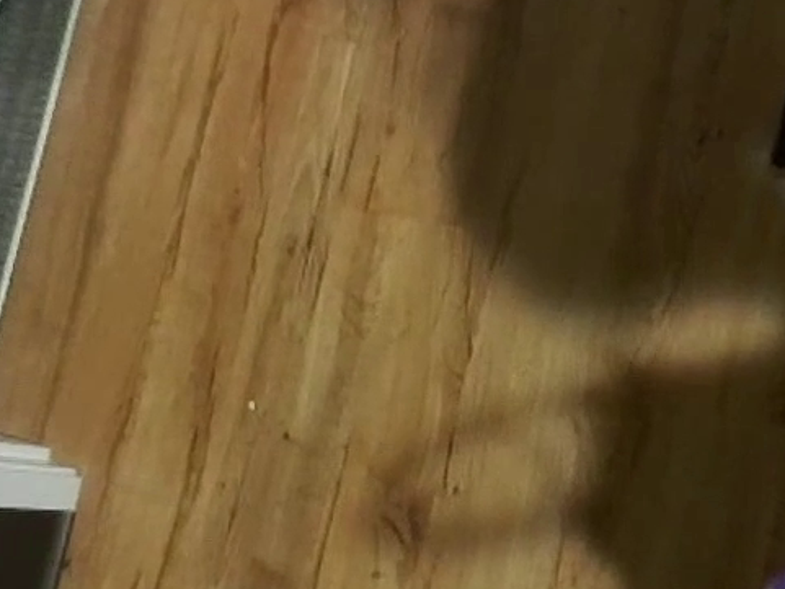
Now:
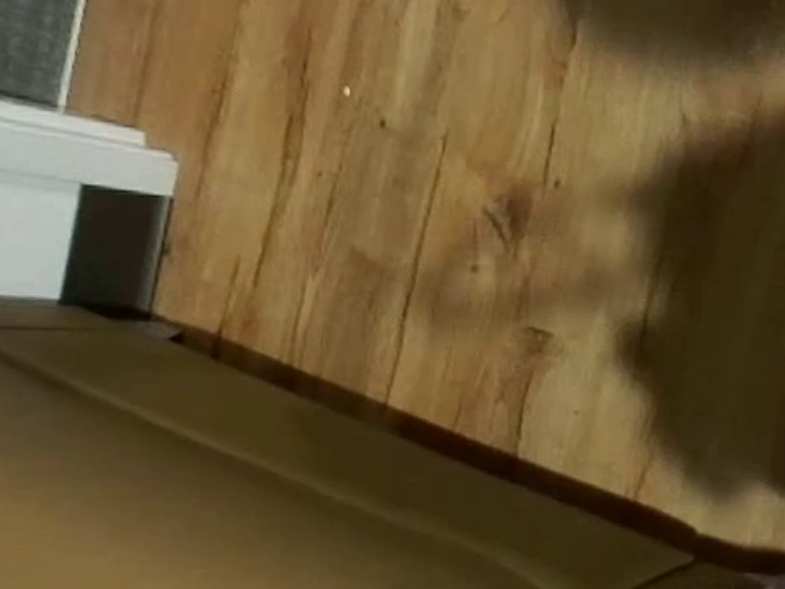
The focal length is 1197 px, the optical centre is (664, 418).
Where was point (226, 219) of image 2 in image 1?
[127, 532]
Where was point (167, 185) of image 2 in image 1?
[69, 500]
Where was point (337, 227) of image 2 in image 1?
[238, 537]
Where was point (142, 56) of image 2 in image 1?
[51, 376]
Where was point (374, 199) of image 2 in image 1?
[276, 509]
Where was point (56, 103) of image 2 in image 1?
out of view
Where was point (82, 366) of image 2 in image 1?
out of view
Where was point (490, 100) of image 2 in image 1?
[390, 411]
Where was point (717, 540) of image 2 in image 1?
out of view
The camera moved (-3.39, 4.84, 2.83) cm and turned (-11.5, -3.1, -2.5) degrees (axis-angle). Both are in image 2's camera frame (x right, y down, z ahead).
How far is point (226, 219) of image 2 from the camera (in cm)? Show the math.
Same point in image 1: (127, 532)
Lens distortion: small
With the camera's turn undone = (127, 532) rotated by (11.5, 3.1, 2.5) degrees = (203, 269)
Shift in y = 269 − 219 = 50 px
Pixels from centre = 269 − 418 = -149 px
Depth = (focal length × move down − pixels from centre × move ahead) ÷ shift = (1197 × 4.84 − (-149) × 2.83) ÷ 50 = (5793.48 − (-421.67)) ÷ 50 = 6215.15 ÷ 50 = 124.3 cm
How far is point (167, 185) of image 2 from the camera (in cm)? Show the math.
Same point in image 1: (69, 500)
Lens distortion: small
With the camera's turn undone = (69, 500) rotated by (11.5, 3.1, 2.5) degrees = (145, 235)
Shift in y = 235 − 185 = 50 px
Pixels from centre = 235 − 418 = -183 px
Depth = (focal length × move down − pixels from centre × move ahead) ÷ shift = (1197 × 4.84 − (-183) × 2.83) ÷ 50 = (5793.48 − (-517.89)) ÷ 50 = 6311.37 ÷ 50 = 126.2 cm
